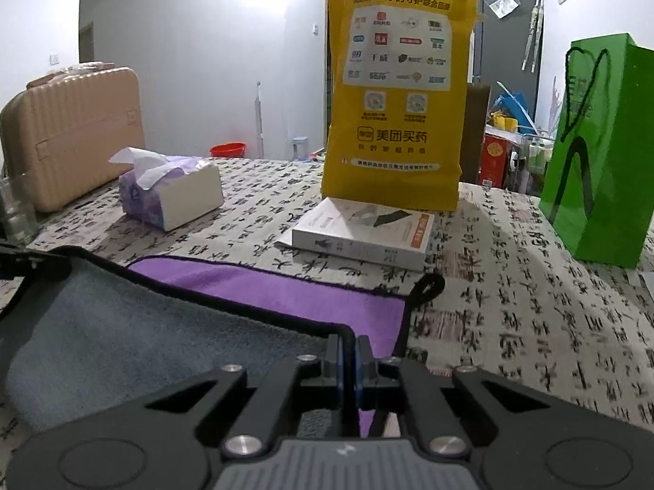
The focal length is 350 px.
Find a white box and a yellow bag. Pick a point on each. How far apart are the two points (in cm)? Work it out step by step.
White box: at (350, 229), depth ≈ 33.5 cm
Yellow bag: at (407, 22), depth ≈ 29.4 cm
Offset in the image plane ≈ 22.4 cm
Depth offset = 33.5 − 29.4 = 4.1 cm
Total distance = √(offset in the image plane² + depth offset²) = √(22.4² + 4.1²) = 22.8 cm
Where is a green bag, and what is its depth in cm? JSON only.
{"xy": [604, 174], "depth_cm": 28.7}
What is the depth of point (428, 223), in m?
0.357
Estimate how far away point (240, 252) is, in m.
0.341
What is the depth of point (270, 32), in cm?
225.9
